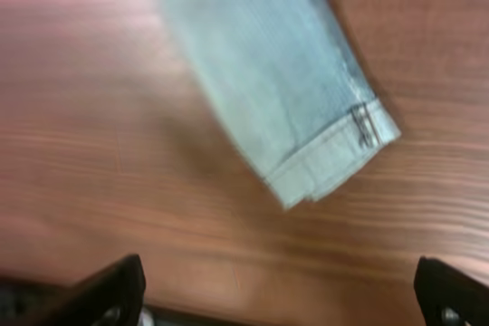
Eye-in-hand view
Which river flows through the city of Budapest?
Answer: The Danube
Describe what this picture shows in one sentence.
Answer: A folded piece of light blue denim fabric lies on a brown wood-grain surface, with the dark tips of a gripper showing at the bottom corners.
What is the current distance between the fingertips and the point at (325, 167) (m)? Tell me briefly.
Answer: Distance is 0.186 m.
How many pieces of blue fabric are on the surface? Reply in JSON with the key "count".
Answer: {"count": 1}
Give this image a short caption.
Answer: Folded denim on a wooden surface
